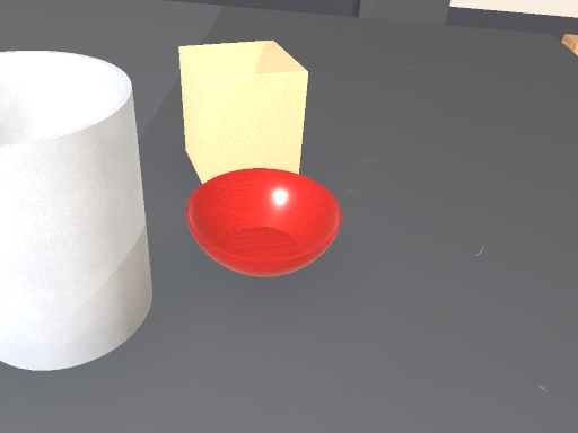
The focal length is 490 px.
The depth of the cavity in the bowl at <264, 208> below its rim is 0.029 meters.
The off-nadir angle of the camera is 53 degrees.
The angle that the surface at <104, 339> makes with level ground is 88 degrees.
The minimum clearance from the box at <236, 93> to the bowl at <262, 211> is 0.028 meters.
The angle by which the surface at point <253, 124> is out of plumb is 0 degrees.
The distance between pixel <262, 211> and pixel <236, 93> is 0.075 meters.
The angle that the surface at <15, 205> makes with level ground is 88 degrees.
